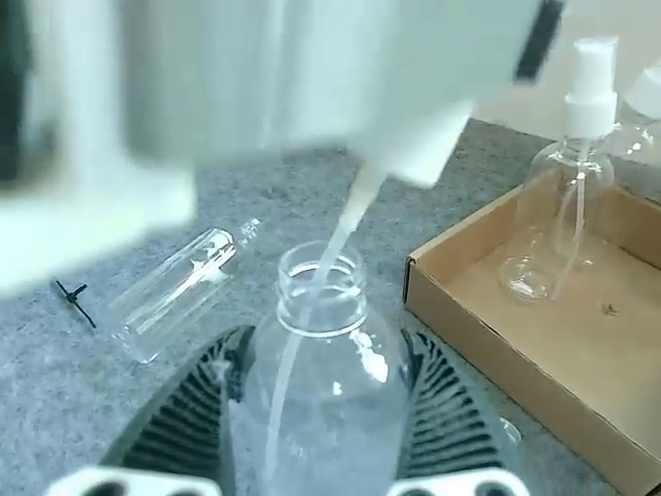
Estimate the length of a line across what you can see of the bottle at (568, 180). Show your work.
True size ≈ 14.9 cm
Endpoints: (536, 300), (608, 37)
Size in the image = √((608 - 536)² + (300 - 37)²) = 273 px
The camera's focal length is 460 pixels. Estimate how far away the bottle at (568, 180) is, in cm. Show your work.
Depth = focal length × true size / size in the image = 460 × 14.9 / 273 = 25.1 cm
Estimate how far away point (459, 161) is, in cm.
40.3
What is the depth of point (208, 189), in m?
0.38
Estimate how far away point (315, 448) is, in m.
0.11
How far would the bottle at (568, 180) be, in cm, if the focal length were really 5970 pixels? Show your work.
Depth = focal length × true size / size in the image = 5970 × 14.9 / 273 = 325.8 cm
